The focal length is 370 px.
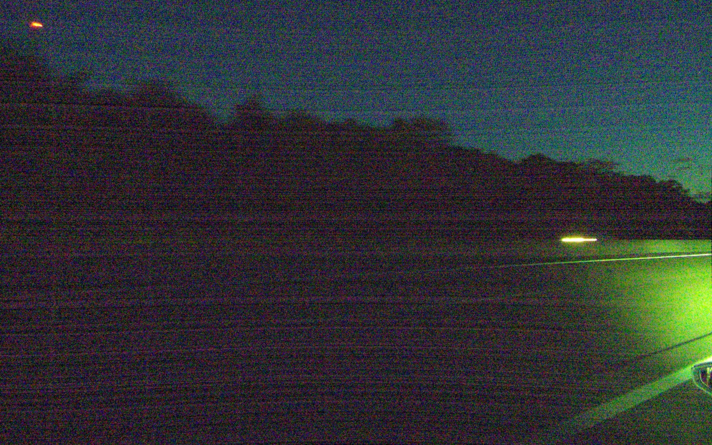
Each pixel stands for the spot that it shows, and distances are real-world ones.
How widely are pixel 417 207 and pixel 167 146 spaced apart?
2944 cm

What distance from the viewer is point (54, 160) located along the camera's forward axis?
27768mm

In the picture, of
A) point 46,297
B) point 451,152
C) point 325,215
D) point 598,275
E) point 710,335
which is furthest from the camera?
point 451,152

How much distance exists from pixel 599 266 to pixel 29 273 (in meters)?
17.8

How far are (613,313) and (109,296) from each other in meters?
9.23

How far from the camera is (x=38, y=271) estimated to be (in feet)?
27.1

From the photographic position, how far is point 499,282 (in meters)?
9.59

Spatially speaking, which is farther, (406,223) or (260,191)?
(406,223)

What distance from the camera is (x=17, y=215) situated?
2485 cm

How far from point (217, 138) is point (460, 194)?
29632mm

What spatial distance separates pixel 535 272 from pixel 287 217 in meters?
26.5

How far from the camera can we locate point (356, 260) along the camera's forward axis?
12490mm

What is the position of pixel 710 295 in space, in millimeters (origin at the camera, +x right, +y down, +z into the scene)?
(8203, 1570, 8507)

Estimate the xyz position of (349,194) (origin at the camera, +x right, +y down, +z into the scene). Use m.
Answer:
(-1.01, -3.11, 39.01)

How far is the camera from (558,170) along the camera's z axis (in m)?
63.9

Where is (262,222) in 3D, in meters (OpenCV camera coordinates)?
(-8.99, -0.23, 34.21)

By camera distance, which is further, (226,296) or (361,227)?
(361,227)

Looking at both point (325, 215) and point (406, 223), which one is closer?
point (325, 215)

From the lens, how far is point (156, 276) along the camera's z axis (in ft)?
30.6

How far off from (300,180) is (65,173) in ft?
56.2

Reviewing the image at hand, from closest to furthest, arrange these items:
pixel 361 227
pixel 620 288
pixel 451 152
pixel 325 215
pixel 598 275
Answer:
pixel 620 288
pixel 598 275
pixel 325 215
pixel 361 227
pixel 451 152

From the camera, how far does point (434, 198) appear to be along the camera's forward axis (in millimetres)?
42812

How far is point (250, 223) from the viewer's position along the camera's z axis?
33770mm
